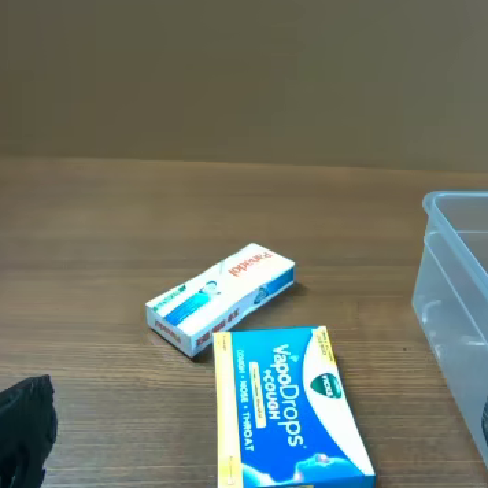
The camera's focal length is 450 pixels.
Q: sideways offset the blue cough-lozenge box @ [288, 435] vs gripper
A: right: 0.4 inches
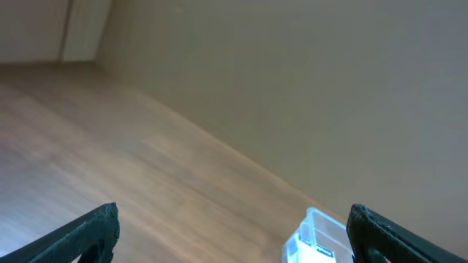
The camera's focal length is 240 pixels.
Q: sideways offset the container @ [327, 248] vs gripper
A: right: 6.6 inches
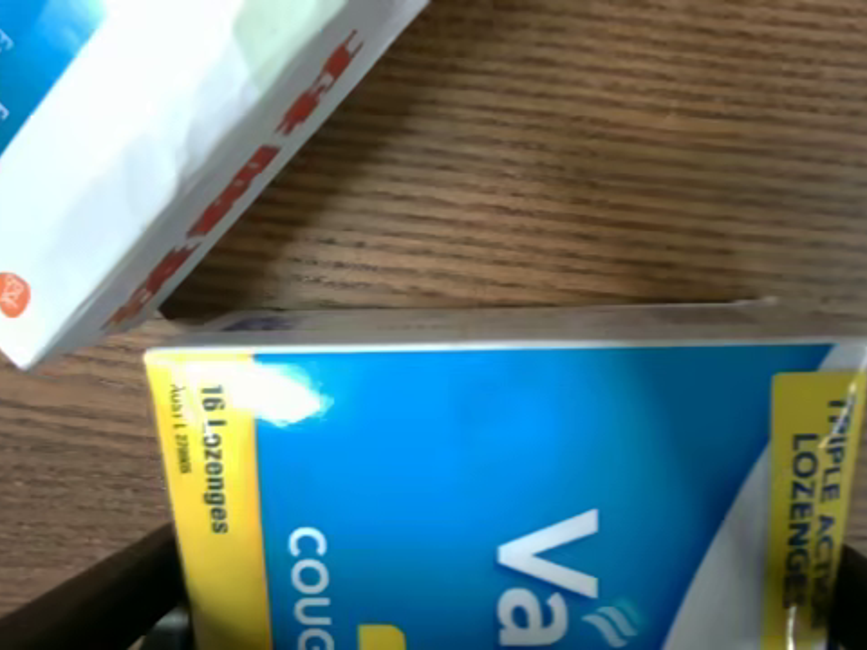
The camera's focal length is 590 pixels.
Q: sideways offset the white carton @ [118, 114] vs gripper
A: left: 1.4 inches
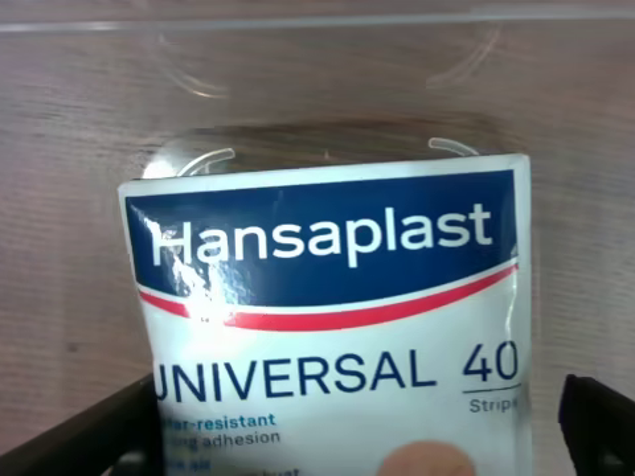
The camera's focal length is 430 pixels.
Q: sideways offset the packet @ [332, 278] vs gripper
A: left: 0.3 inches
